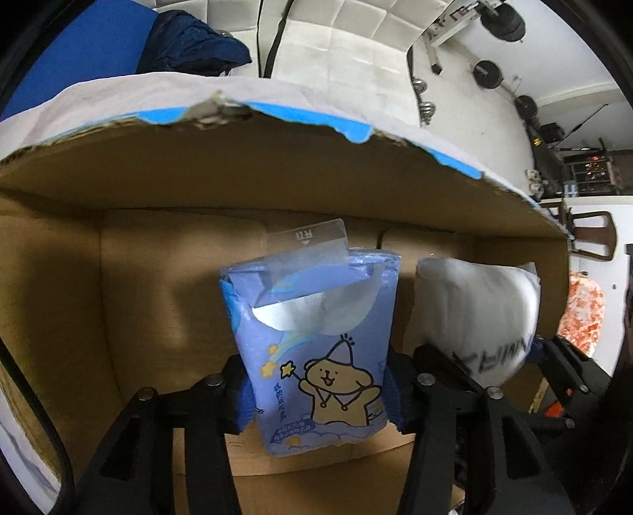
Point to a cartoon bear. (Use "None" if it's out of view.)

<338, 390>

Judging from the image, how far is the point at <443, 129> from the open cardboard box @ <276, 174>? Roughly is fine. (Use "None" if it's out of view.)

1485 millimeters.

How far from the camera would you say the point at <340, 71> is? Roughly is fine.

468 millimeters.

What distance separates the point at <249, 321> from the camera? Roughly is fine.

78 millimeters.

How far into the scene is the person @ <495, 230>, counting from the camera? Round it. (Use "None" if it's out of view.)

None

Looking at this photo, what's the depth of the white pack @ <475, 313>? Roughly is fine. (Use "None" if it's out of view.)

97 millimeters.

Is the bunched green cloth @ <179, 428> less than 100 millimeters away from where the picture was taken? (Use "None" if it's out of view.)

None

